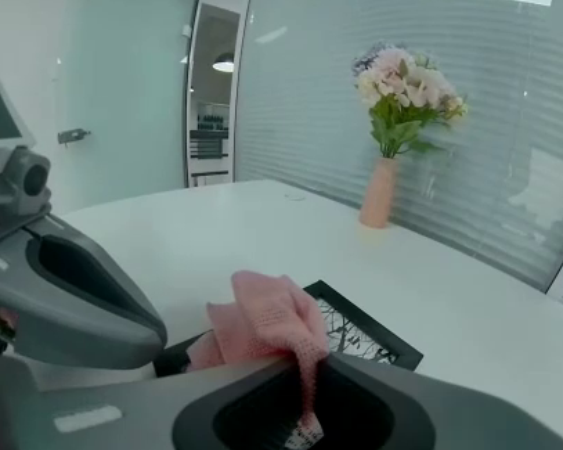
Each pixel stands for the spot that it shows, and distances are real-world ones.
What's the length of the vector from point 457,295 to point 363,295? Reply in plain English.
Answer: It's about 13 centimetres.
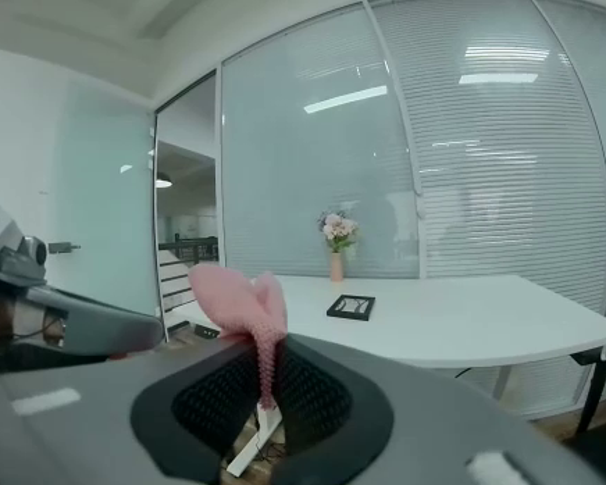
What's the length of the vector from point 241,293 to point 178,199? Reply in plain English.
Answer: It's about 217 centimetres.
